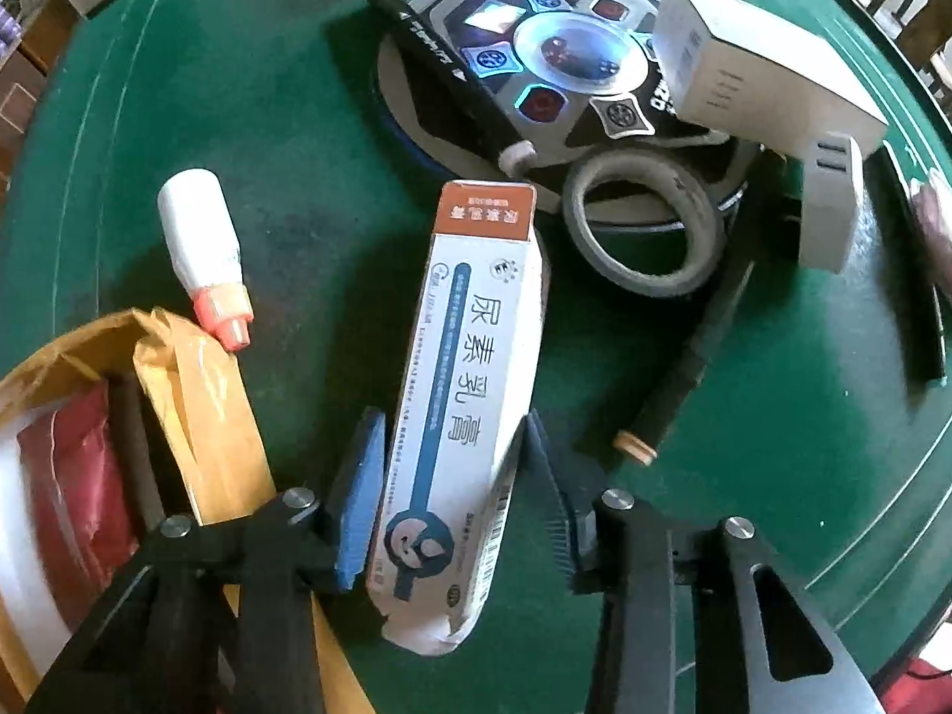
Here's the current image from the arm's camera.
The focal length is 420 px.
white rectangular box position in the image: (761, 59)
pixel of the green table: (255, 80)
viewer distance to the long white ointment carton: 11 cm.
